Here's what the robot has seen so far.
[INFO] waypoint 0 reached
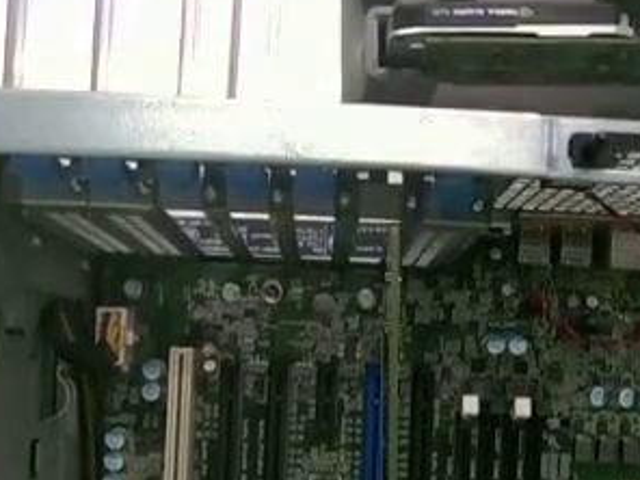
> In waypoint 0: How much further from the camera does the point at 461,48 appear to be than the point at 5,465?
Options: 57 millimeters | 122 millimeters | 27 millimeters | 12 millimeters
57 millimeters
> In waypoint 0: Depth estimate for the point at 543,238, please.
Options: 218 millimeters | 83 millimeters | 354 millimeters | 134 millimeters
354 millimeters
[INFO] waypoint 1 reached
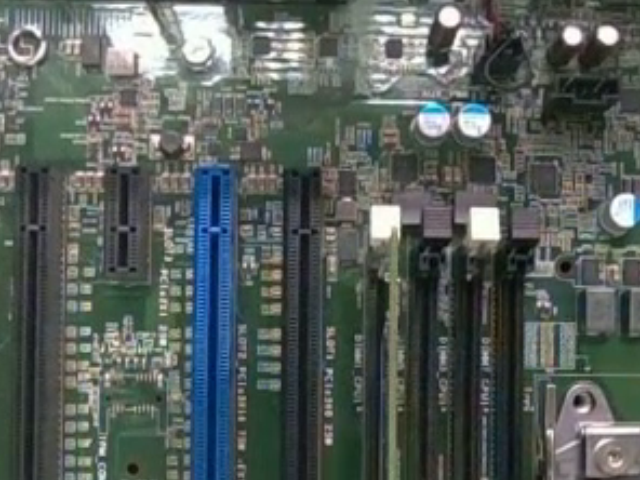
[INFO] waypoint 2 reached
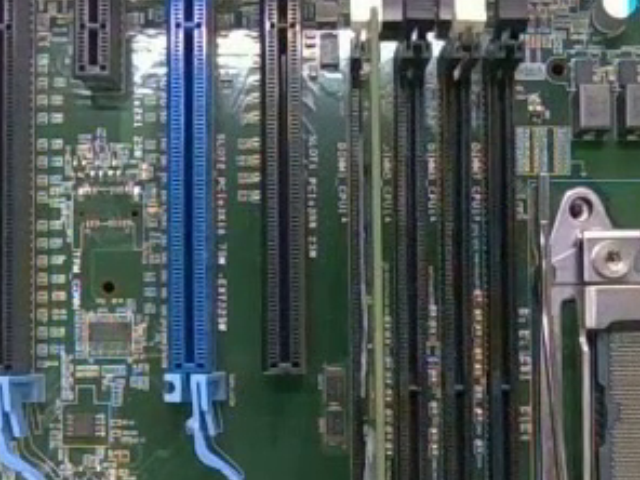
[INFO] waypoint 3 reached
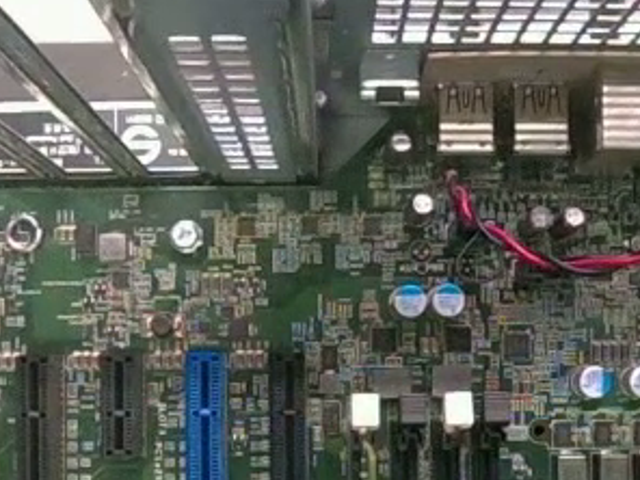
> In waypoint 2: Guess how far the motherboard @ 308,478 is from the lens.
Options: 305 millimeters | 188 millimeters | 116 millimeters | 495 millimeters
188 millimeters
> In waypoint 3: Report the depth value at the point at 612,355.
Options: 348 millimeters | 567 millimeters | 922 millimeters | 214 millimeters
214 millimeters
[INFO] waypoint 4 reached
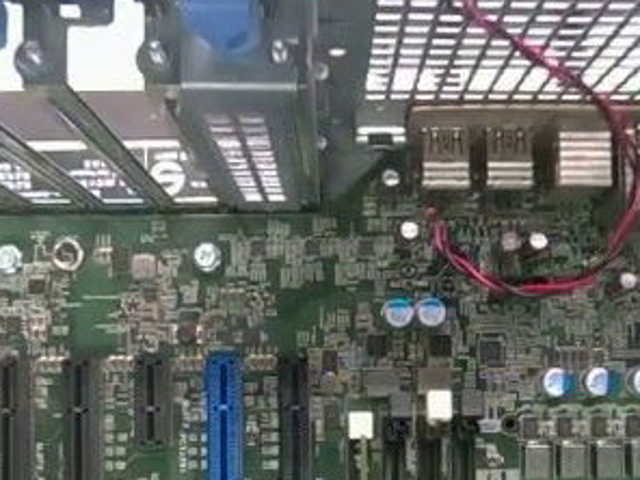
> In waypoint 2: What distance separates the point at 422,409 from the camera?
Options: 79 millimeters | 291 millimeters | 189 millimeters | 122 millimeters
189 millimeters
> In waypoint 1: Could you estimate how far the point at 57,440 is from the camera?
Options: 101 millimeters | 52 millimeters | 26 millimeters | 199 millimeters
199 millimeters
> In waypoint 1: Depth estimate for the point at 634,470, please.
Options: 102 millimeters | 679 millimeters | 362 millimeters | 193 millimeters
193 millimeters
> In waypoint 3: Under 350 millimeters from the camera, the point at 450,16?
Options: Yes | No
Yes
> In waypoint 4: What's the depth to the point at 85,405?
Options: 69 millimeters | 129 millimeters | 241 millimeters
241 millimeters
